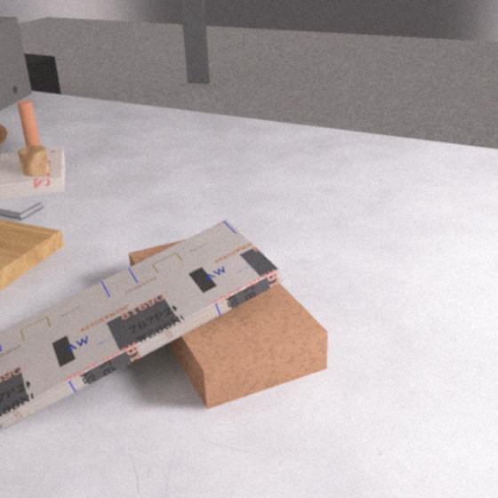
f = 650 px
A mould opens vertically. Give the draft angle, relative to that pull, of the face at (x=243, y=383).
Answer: about 0°
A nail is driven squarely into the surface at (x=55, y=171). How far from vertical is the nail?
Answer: about 0°
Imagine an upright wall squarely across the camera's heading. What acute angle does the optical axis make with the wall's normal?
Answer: about 28°
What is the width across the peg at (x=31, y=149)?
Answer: about 2.3 cm
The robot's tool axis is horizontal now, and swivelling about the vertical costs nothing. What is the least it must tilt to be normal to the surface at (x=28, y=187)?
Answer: about 1°
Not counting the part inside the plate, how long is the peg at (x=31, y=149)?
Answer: about 2.0 cm
